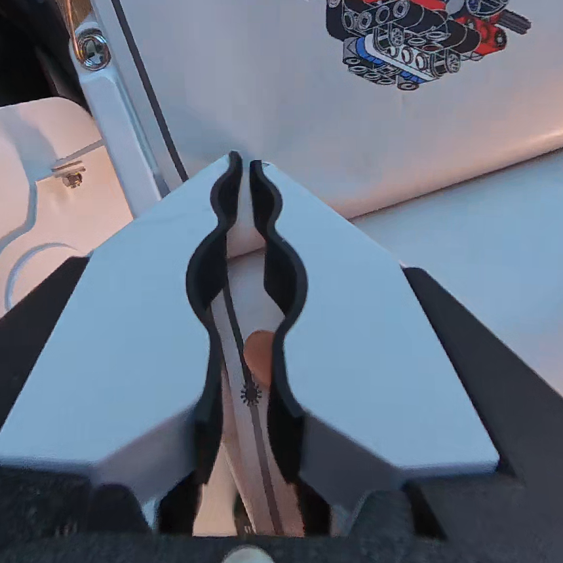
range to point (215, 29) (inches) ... 5
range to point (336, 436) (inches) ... 3
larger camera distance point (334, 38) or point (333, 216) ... point (334, 38)
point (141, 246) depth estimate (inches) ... 4
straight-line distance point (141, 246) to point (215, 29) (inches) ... 3
